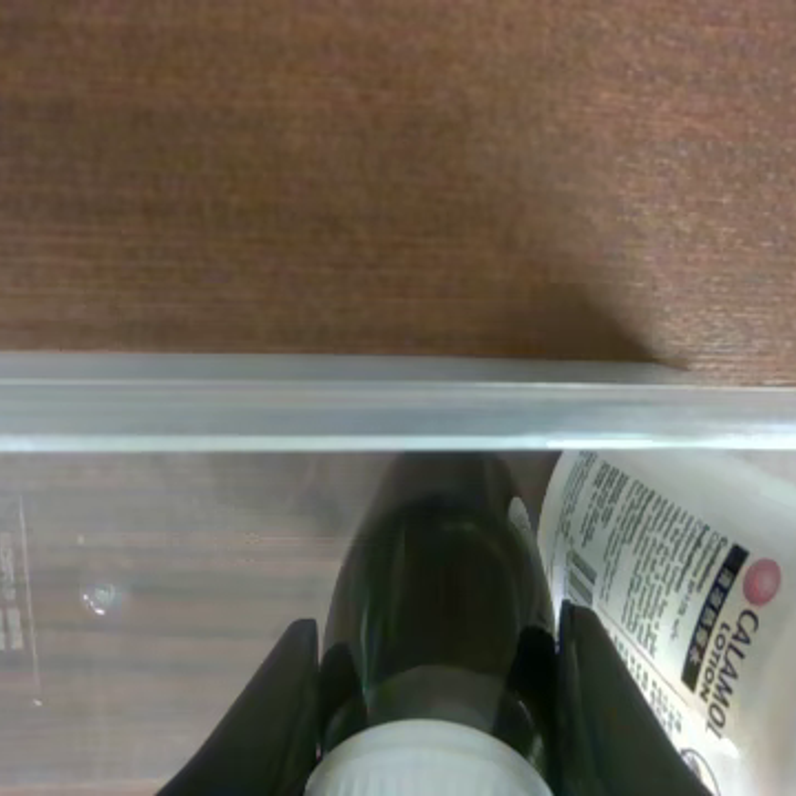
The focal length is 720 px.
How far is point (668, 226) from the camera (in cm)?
17.6
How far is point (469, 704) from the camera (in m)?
0.07
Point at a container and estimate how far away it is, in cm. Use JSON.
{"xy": [127, 487], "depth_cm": 17.4}
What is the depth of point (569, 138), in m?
0.17
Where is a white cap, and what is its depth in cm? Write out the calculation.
Pixel: (421, 755)
Endpoints: (326, 757), (520, 757)
Size in the image = 520 − 326 = 194 px
True size ≈ 1.9 cm
Depth = focal length × true size / size in the image = 720 × 1.9 / 194 = 7.1 cm
